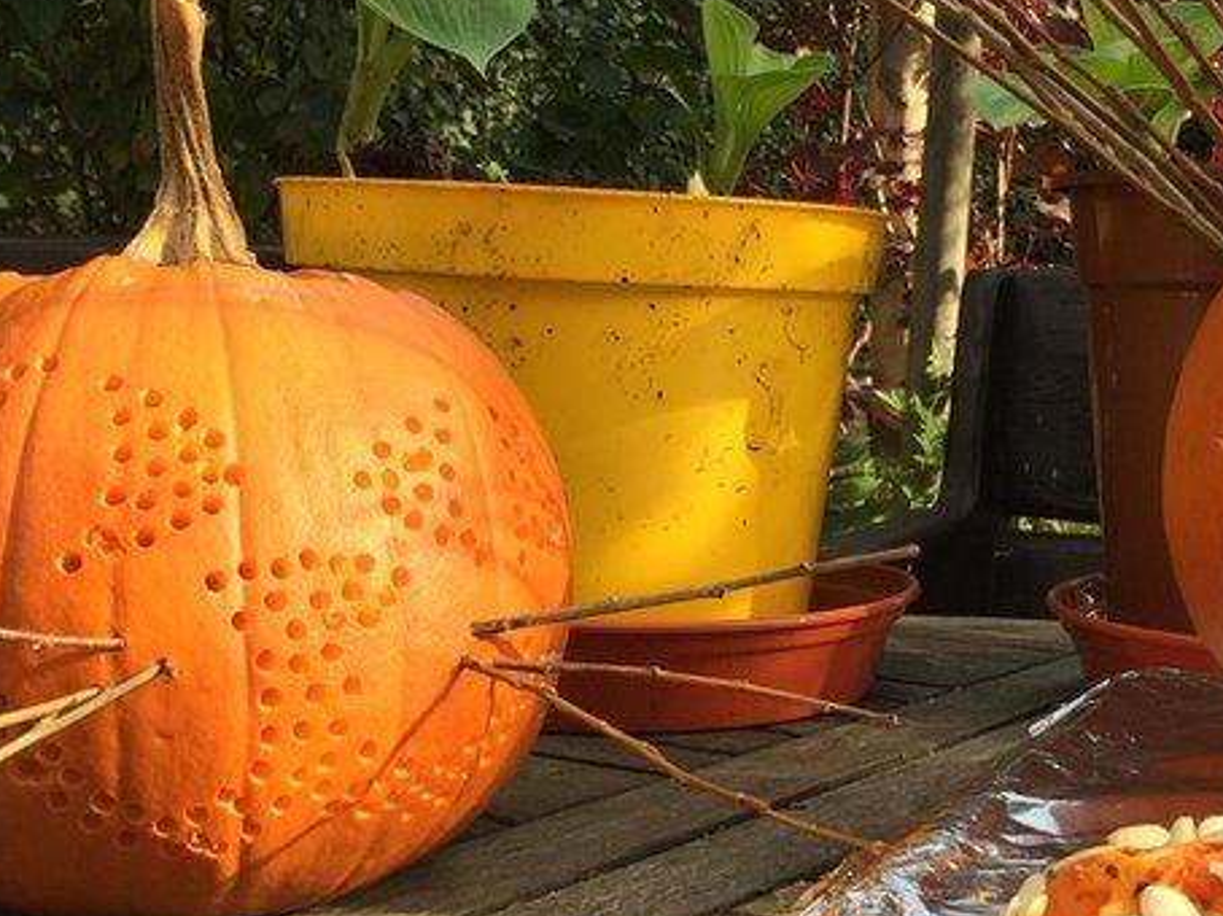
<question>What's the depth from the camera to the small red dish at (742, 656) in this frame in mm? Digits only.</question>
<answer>1098</answer>
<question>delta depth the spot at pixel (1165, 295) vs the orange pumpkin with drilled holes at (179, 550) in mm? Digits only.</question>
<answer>364</answer>
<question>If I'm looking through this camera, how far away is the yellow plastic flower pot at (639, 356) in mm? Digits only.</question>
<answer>1115</answer>
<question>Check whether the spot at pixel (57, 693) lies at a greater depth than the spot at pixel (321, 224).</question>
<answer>no</answer>
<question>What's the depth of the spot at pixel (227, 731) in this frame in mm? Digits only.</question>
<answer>824</answer>
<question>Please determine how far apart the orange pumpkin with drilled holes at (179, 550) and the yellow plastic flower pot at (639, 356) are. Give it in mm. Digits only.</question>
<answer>316</answer>
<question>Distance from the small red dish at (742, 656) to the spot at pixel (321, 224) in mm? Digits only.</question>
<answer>241</answer>
